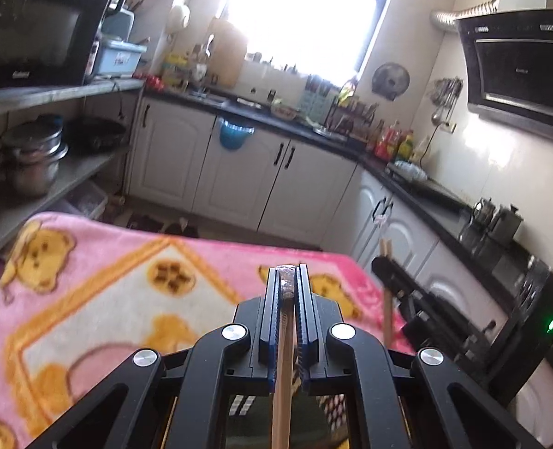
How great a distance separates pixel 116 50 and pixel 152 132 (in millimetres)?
540

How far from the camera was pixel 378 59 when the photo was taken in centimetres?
176.0

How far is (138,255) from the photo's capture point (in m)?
0.499

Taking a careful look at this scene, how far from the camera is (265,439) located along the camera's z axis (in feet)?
0.662

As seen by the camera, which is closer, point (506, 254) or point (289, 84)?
point (506, 254)

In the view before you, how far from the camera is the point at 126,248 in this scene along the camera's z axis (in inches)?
19.71

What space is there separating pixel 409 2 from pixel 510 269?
2086mm

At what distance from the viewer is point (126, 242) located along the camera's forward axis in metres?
0.514

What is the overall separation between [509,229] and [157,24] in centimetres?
215.6

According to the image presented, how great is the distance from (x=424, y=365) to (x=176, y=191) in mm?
1636

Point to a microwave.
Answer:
(25,37)

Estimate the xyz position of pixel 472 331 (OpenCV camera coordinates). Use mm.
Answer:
(164, 92, 185)

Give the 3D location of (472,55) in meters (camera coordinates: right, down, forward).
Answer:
(1.101, -0.938, 1.099)

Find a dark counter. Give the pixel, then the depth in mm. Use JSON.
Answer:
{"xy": [421, 189], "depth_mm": 1133}

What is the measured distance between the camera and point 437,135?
1678 mm

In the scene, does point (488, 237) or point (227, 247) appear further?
point (488, 237)

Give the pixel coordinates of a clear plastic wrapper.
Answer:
(287, 281)

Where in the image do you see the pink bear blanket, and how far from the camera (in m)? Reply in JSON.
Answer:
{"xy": [98, 286], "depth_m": 0.396}

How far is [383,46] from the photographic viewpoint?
1.712 metres

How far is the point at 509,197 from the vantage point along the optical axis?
3.432ft

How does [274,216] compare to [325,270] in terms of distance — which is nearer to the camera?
[325,270]
